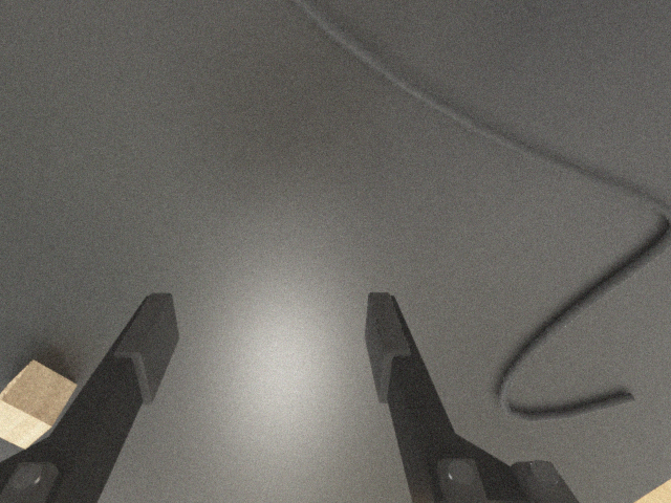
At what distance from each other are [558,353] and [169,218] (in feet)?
0.767

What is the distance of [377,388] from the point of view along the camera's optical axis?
0.370 feet

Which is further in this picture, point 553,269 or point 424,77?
point 553,269

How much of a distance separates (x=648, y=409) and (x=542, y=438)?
0.225 ft

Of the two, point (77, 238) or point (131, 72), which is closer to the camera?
point (131, 72)

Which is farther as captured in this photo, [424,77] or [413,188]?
[413,188]

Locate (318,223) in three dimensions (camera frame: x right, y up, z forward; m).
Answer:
(-0.009, 0.014, 0.193)

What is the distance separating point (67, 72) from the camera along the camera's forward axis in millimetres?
151

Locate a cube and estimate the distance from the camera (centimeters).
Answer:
[27, 405], 20.6 centimeters

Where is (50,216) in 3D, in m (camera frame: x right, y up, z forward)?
(-0.135, 0.017, 0.180)

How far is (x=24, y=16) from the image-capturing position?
0.141 metres

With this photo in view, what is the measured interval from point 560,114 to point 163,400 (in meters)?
0.265

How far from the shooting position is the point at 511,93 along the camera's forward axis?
170mm

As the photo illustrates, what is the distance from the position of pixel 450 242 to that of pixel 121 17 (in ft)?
0.562

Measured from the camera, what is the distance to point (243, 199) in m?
0.184

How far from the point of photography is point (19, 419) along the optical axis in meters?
0.205

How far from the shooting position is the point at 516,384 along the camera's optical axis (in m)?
0.260

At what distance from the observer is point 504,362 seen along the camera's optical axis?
24.9cm
